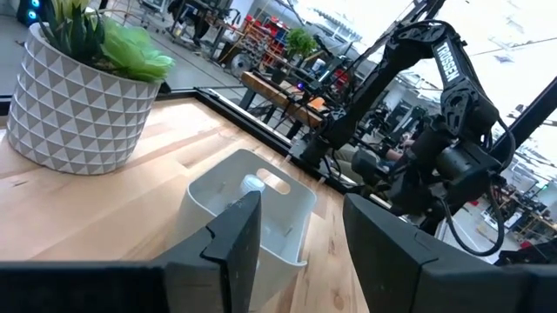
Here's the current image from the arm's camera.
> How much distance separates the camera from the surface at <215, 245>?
~6.6 centimetres
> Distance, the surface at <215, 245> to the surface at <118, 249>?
~25.1 centimetres
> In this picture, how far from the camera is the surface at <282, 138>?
~83.9 centimetres
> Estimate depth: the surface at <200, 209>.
~24.7 centimetres
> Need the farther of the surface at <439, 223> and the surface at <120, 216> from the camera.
The surface at <439, 223>
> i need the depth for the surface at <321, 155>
~76.7 centimetres
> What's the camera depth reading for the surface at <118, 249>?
~26.5 centimetres
